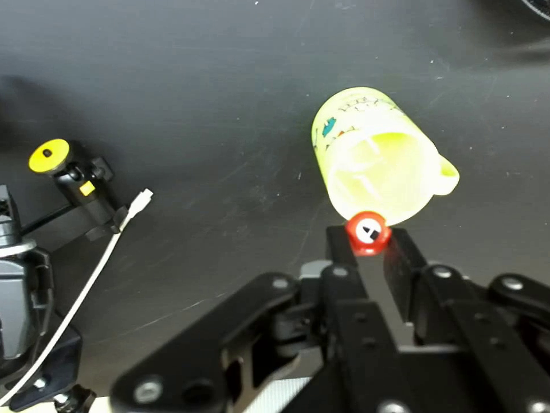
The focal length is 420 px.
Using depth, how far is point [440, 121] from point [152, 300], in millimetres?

369mm

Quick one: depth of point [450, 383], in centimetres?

I'd estimate 8.5cm.

